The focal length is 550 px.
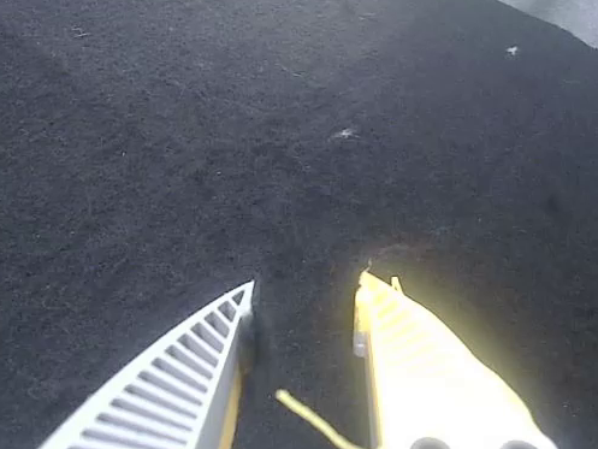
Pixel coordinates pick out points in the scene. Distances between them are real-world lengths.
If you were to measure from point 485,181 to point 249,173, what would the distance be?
124mm

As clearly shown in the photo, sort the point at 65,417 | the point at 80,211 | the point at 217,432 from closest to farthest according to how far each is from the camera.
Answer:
the point at 217,432 → the point at 65,417 → the point at 80,211

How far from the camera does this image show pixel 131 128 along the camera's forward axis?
261 mm

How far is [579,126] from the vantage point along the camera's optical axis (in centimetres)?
32.5

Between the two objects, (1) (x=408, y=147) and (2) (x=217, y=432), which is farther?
(1) (x=408, y=147)

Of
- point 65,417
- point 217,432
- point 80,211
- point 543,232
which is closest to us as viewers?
point 217,432

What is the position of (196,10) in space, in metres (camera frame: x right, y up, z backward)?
(-0.061, 0.128, -0.325)

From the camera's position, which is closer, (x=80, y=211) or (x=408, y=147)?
(x=80, y=211)

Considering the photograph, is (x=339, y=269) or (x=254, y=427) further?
(x=339, y=269)

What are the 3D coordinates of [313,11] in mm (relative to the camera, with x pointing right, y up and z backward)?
(9, 137, -346)

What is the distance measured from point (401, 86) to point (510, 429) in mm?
261

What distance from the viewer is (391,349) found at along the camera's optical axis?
0.106 meters

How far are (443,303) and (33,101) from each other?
0.687 ft

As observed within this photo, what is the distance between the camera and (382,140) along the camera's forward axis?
0.287 metres

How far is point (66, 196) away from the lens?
23.2 cm

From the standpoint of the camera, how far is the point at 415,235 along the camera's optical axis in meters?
0.253

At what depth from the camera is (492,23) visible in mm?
377

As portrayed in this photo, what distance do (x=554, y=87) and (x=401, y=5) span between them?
0.115m

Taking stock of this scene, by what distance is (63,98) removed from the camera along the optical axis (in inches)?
10.43

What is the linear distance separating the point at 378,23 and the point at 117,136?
7.44 inches

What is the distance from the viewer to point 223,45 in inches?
12.20

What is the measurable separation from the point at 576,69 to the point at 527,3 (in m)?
0.273

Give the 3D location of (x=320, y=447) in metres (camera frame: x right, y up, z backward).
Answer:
(0.007, -0.076, -0.191)
